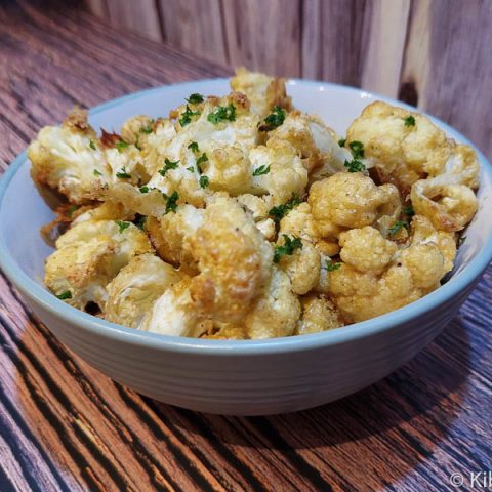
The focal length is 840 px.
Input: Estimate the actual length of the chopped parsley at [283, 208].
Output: 1.2 centimetres
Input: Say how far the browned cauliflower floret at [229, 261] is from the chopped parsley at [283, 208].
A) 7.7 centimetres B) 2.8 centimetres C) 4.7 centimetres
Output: C
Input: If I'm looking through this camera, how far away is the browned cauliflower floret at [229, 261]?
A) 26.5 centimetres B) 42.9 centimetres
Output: A
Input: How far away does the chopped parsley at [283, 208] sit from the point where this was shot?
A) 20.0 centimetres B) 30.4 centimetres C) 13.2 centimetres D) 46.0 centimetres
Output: B
